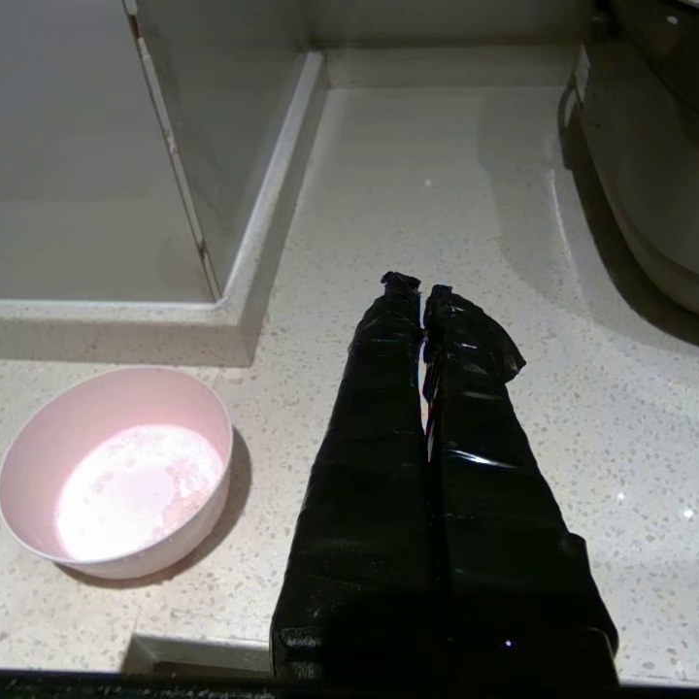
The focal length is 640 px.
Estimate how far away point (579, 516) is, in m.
0.347
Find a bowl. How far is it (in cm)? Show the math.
Location: (115, 467)
Opposite edges: (103, 577), (125, 369)
Apparent span = √((125 - 103)² + (577 - 369)²) = 209 px
True span ≈ 11.9 cm
Distance from the camera = focal length · true span / apparent span = 640 · 11.9 / 209 = 36.4 cm
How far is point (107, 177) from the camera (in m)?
0.329
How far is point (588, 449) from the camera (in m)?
0.377
